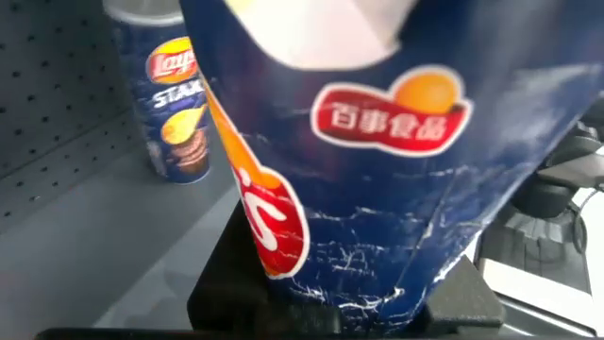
- is the surface at (529, 202) nearer to camera compared to the surface at (216, 211)
Reply YES or NO.
- NO.
- which one is more distant the surface at (92, 186) or the surface at (50, 42)
- The surface at (92, 186).
- What's the camera's distance to the surface at (26, 36), in centimeters? Round it.
- 27 centimeters.
- What's the z-distance of the surface at (24, 238) from the camera, in centimeters? Round it.
- 31 centimeters.
- Is the surface at (78, 257) more than 15 centimeters from where the picture was taken? Reply YES or NO.
- YES.
- Next, the distance between the surface at (78, 257) and the surface at (26, 36). I need it in centimeters. Round it.
- 21 centimeters.
- Calculate the distance from the surface at (50, 42) to the surface at (529, 202). I need it in centimeters. Round it.
- 63 centimeters.
- How far off is the surface at (92, 186) from the surface at (216, 211), in centimeters? Round it.
- 15 centimeters.
